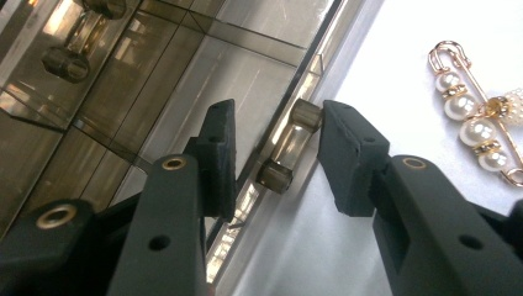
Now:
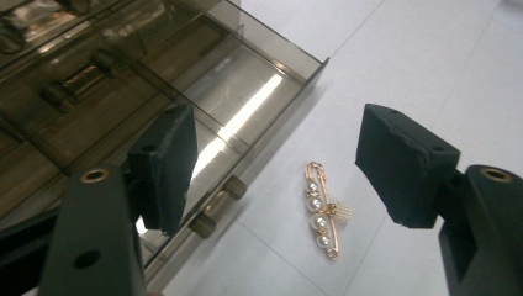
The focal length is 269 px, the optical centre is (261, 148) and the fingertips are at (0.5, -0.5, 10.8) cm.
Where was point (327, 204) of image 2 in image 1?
[487, 101]
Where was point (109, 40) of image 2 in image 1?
out of view
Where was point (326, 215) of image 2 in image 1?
[488, 118]
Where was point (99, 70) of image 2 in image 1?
[96, 13]
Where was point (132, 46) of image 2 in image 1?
out of view
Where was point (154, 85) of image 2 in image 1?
[169, 18]
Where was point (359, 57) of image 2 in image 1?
out of view
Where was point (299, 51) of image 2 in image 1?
out of view
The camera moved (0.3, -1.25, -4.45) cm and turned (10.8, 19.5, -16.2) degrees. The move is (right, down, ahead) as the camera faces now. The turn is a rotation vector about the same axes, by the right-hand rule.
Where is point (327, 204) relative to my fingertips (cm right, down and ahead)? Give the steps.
Match in image 1: (487, 101)
Lens distortion: small
With the camera's turn undone = (487, 101) rotated by (-10.8, -19.5, 16.2) degrees = (360, 197)
Disparity in x = 360 - 327 = 33 px
Pixels from centre = 360 - 261 = 99 px
Depth = (focal length * move right - pixels from centre * move ahead) / disparity = (269 * 0.3 - 99 * (-4.45)) / 33 = (80.7 - (-440.55)) / 33 = 521.25 / 33 = 15.8 cm
Right of the camera = (x - centre x) * depth / focal length = (327 - 261) * 15.8 / 269 = 3.9 cm
Down from the camera = (y - centre y) * depth / focal length = (204 - 148) * 15.8 / 269 = 3.3 cm
Offset = (right, down, depth) - fingertips = (3.9, 3.3, 15.8) - (0.5, -0.5, 10.8) = (3.4, 3.8, 5.0) cm
Between the fingers? no
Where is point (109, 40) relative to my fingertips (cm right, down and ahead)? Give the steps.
Match in image 1: out of view, so can't triangulate
Depth ≈ 12.2 cm
Right of the camera = (x - centre x) * depth / focal length = (109 - 261) * 12.2 / 269 = -6.9 cm
Down from the camera = (y - centre y) * depth / focal length = (40 - 148) * 12.2 / 269 = -4.9 cm
Offset = (right, down, depth) - fingertips = (-6.9, -4.9, 12.2) - (0.5, -0.5, 10.8) = (-7.4, -4.4, 1.4) cm
Between the fingers? no
